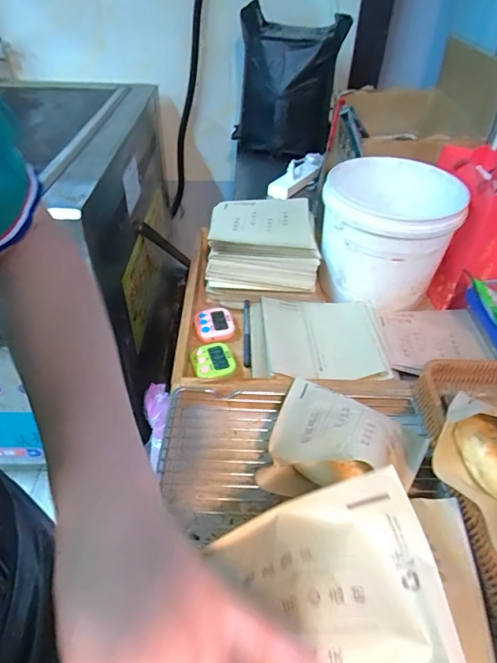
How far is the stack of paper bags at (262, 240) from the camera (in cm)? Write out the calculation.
Endpoints: (207, 257), (320, 257)
Real size ≈ 19.8 cm
Size in the image = 320 − 207 = 113 px
Focal length ≈ 430 px
Distance from the camera = focal length × real size ÷ size in the image = 430 × 19.8 ÷ 113 = 75.3 cm
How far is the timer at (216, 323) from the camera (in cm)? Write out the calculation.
Endpoints: (194, 324), (234, 324)
Real size ≈ 6.3 cm
Size in the image = 234 − 194 = 40 px
Distance from the camera = focal length × real size ÷ size in the image = 430 × 6.3 ÷ 40 = 67.7 cm
